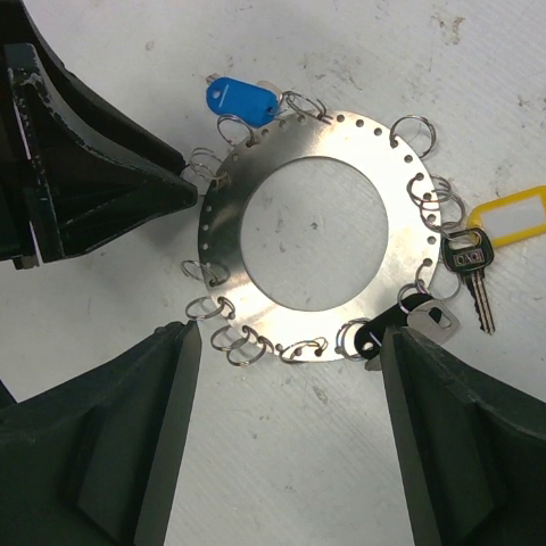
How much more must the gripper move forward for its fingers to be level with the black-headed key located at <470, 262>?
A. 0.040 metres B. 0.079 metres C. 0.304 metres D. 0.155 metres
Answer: B. 0.079 metres
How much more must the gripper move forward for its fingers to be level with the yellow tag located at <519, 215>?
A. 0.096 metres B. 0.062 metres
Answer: A. 0.096 metres
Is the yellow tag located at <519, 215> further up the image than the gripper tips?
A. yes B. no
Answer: A. yes
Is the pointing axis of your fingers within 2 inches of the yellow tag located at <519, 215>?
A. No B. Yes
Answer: A. No
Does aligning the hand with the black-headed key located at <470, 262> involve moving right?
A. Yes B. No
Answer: A. Yes
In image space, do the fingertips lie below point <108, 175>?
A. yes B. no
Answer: A. yes
